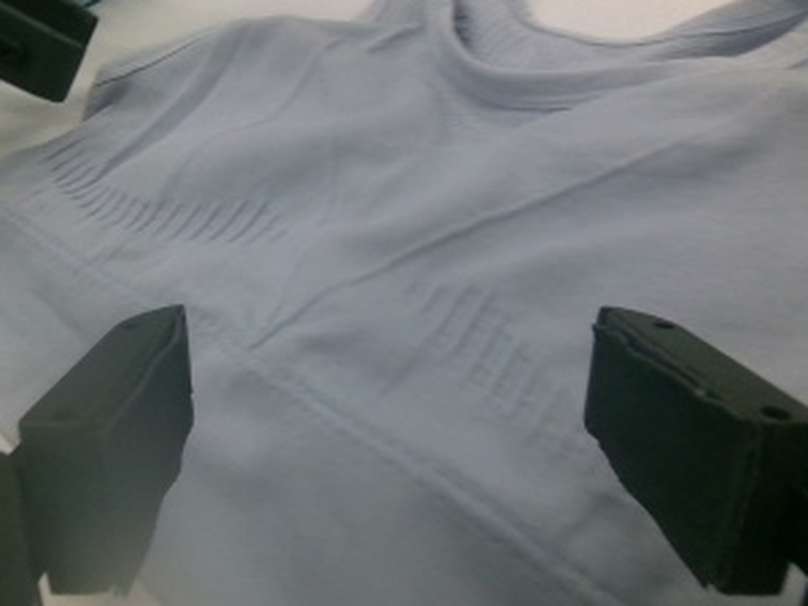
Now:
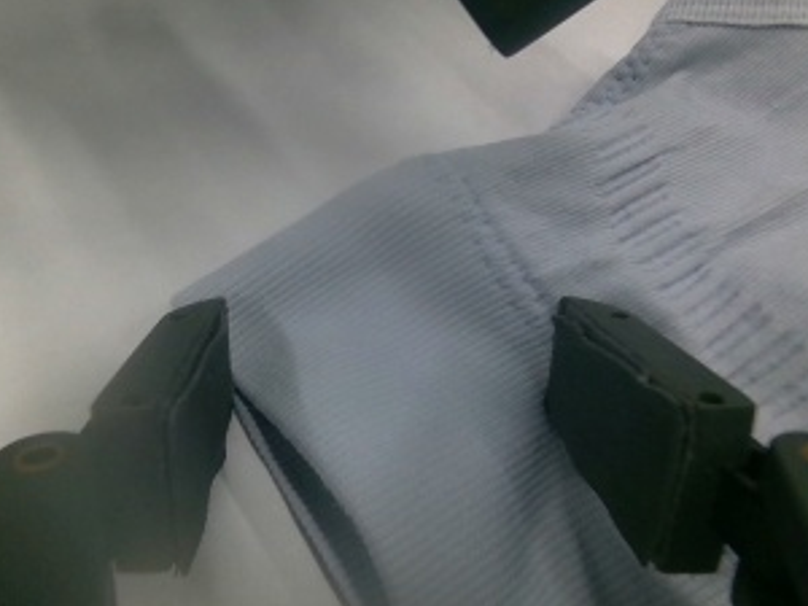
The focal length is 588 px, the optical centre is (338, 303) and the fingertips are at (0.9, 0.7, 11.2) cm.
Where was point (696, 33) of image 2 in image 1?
[104, 87]
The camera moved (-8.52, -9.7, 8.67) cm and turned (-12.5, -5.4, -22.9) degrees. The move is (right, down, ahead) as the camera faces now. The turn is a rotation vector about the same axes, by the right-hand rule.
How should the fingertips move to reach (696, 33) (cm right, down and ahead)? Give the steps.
In image 1: (104, 87)
Lens distortion: small
Corrected for the turn = (104, 87) rotated by (12.5, 5.4, 22.9) degrees = (277, -137)
Disparity in x = 277 − 696 = -419 px
Pixels from centre = 277 − 338 = -61 px
Depth = (focal length × move right − pixels from centre × move ahead) ÷ disparity = (588 × (-8.52) − (-61) × 8.67) ÷ (-419) = (-5009.76 − (-528.87)) ÷ (-419) = -4480.89 ÷ (-419) = 10.7 cm
Right of the camera = (x − centre x) × depth ÷ focal length = (696 − 338) × 10.7 ÷ 588 = 6.5 cm
Down from the camera = (y − centre y) × depth ÷ focal length = (33 − 303) × 10.7 ÷ 588 = -4.9 cm
From the fingertips = (right, down, depth) − fingertips = (6.5, -4.9, 10.7) − (0.9, 0.7, 11.2) = (5.6, -5.6, -0.5) cm
Between the fingers? no
